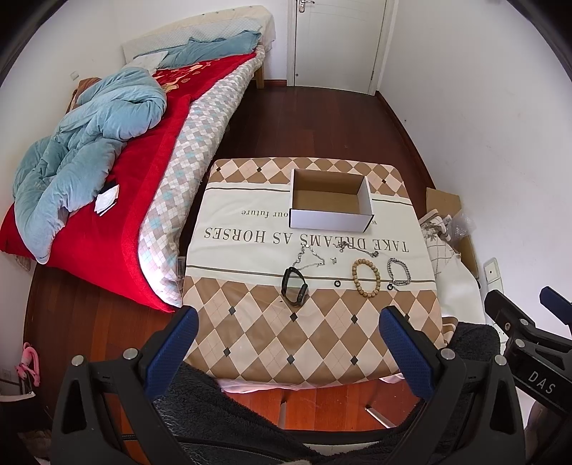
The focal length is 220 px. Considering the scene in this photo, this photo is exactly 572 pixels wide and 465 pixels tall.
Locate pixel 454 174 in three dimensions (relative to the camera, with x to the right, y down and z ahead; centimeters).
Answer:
(90.4, -37.2, 89.2)

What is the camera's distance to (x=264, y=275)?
446mm

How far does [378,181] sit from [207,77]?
3.712 ft

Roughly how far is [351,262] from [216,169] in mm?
453

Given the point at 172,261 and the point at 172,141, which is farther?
the point at 172,141

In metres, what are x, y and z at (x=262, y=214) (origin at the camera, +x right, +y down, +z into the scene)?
(-0.059, -0.067, 0.519)

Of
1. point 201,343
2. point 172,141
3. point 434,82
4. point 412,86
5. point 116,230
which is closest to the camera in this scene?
point 201,343

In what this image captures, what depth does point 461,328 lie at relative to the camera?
15.80 inches

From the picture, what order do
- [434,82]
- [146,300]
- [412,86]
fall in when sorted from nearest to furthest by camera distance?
[146,300] → [434,82] → [412,86]

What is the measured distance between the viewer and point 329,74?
171.8 cm

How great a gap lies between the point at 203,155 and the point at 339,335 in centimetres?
65.7

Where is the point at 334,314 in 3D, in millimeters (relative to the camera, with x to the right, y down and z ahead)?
(92, 140, 409)

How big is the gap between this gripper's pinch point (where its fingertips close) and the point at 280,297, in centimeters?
30.3

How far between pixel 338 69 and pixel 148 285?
2.348 m

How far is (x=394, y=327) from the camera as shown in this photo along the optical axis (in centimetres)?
8.9

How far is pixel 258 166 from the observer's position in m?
0.600

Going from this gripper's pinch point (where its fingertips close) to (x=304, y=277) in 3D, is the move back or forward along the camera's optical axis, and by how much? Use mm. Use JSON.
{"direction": "forward", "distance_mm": 317}

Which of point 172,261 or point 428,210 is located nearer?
point 172,261

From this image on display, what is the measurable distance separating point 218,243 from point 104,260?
13.85 inches

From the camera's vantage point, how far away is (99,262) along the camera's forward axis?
45.5cm

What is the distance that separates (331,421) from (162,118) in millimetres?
1360

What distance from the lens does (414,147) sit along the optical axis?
51.24 inches

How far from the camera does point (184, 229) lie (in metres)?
0.611

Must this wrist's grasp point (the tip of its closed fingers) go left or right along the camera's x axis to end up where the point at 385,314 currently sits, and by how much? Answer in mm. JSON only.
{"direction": "right", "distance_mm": 51}

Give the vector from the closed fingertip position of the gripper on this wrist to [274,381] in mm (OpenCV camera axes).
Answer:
(-24, 220, 217)

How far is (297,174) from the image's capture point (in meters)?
0.513
